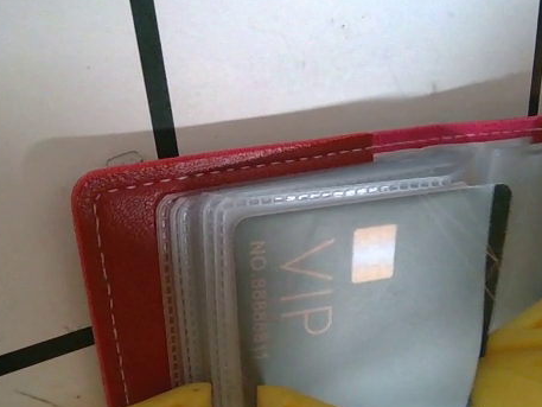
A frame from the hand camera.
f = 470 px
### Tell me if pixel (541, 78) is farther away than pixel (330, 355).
Yes.

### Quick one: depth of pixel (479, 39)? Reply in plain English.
The camera sees pixel (479, 39) at a depth of 0.115 m.

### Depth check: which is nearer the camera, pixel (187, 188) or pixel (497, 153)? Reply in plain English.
Between pixel (187, 188) and pixel (497, 153), the lens is nearest to pixel (187, 188).

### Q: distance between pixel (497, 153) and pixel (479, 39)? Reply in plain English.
The actual distance between pixel (497, 153) and pixel (479, 39) is close to 0.028 m.

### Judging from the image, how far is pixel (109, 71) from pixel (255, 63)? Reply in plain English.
Between pixel (109, 71) and pixel (255, 63), the distance is 0.027 m.

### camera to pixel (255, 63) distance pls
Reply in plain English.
The estimated depth of pixel (255, 63) from the camera is 0.088 m.

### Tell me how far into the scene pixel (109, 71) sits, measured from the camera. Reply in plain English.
In this image, the depth of pixel (109, 71) is roughly 0.076 m.

